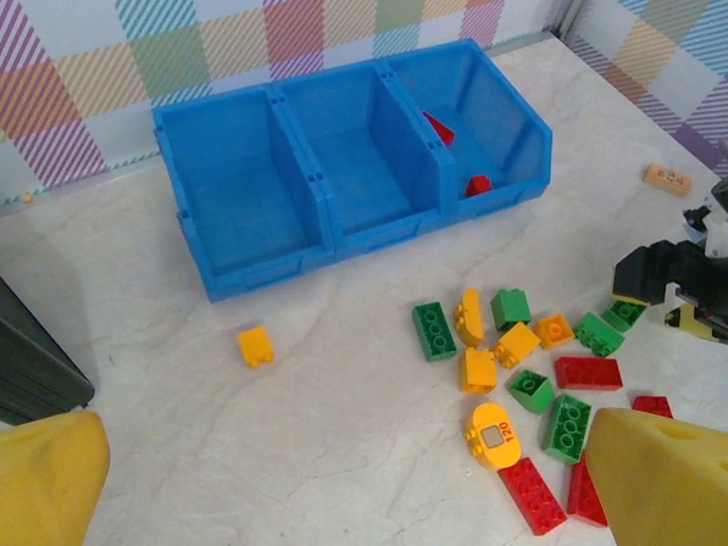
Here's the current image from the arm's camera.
In a straight line, how far is the black case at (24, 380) from the fingertips (inches)?
15.9

